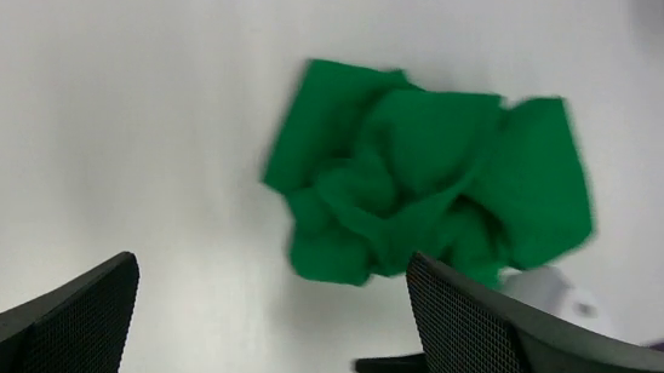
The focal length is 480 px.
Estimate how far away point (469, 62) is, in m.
0.431
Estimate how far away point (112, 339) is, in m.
0.126
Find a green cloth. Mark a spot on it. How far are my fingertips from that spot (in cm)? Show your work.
Where the fingertips would meet: at (271, 268), depth ≈ 14.9 cm
Green cloth: at (390, 170), depth ≈ 31.3 cm
Ahead = object depth - fingertip depth = 31.3 - 14.9 = 16.4 cm
Right of the fingertips ≈ 7.5 cm
Down from the fingertips ≈ -4.4 cm
Distance = √(ahead² + right² + down²) = √(16.4² + 7.5² + (-4.4)²) = 18.6 cm
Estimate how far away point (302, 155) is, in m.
0.399
